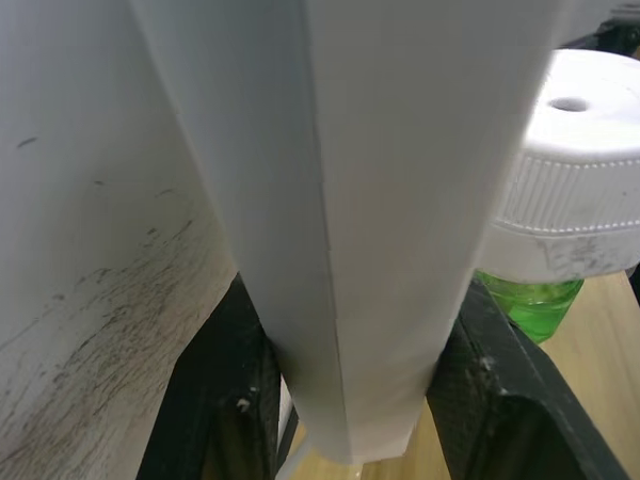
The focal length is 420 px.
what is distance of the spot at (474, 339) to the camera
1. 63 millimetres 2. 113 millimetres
1.

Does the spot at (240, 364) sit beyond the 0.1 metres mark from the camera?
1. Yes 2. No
2.

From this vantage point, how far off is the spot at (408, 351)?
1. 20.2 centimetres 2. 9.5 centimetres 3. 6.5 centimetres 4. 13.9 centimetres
3.

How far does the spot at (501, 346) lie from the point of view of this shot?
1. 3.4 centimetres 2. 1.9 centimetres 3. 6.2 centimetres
3.

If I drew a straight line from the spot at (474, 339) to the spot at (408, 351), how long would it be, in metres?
0.010 metres.

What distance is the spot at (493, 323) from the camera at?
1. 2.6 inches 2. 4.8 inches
1.

